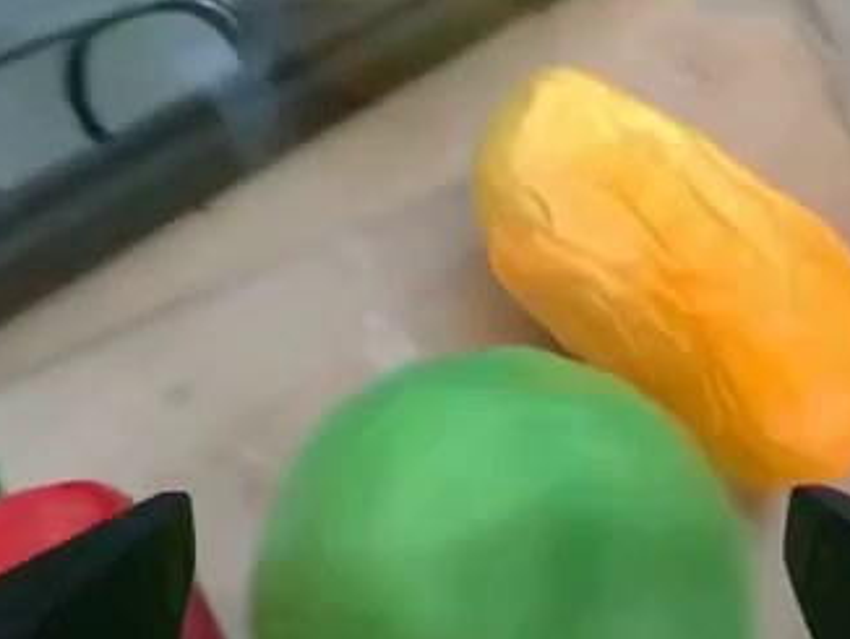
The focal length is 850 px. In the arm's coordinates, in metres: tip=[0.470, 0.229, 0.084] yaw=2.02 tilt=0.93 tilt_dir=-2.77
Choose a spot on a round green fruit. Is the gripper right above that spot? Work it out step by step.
Round green fruit: pixel (499, 585)
Spot straight below the gripper: (484, 525)
Gap right in the image ~ 0.002 m
Gap up in the image ~ -0.007 m
Image right, in the arm's axes = (cos(yaw), sin(yaw)) = (cos(2.02), sin(2.02)) = (-0.434, 0.901)
Image up, in the arm's axes = (-sin(yaw), cos(yaw)) = (-0.901, -0.434)
Move = gap right * image right + gap up * image up = 0.002 * (-0.434, 0.901) + (-0.007) * (-0.901, -0.434) = (0.005, 0.005) m
New position = tip + move = (0.470, 0.229) + (0.005, 0.005) = (0.475, 0.234) m
Length of the move = sqrt(0.005**2 + 0.005**2) = 0.007 m
Lined up (within 0.02 m)? 0.007 < 0.02, so yes
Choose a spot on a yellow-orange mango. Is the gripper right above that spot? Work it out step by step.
Yellow-orange mango: pixel (692, 272)
Spot straight below the gripper: (484, 525)
Gap right in the image ~ 0.048 m
Gap up in the image ~ 0.065 m
Image right, in the arm's axes = (cos(yaw), sin(yaw)) = (cos(2.02), sin(2.02)) = (-0.434, 0.901)
Image up, in the arm's axes = (-sin(yaw), cos(yaw)) = (-0.901, -0.434)
Move = gap right * image right + gap up * image up = 0.048 * (-0.434, 0.901) + 0.065 * (-0.901, -0.434) = (-0.079, 0.015) m
New position = tip + move = (0.470, 0.229) + (-0.079, 0.015) = (0.391, 0.244) m
Length of the move = sqrt((-0.079)**2 + 0.015**2) = 0.080 m
Lined up (within 0.02 m)? 0.080 >= 0.02, so no
